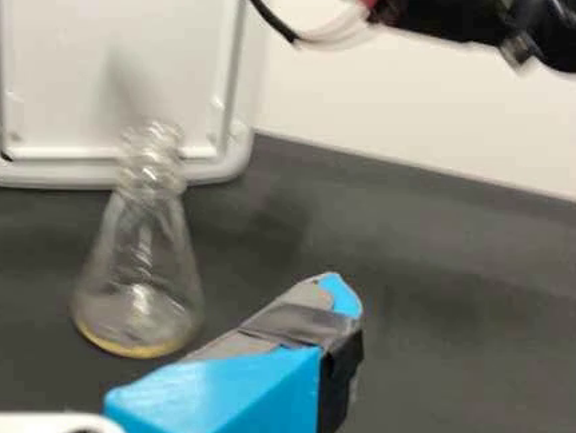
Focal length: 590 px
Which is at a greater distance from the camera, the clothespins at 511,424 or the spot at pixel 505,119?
not in frame
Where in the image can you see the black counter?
463,312
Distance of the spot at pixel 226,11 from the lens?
21.9 in
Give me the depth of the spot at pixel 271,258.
19.7 in
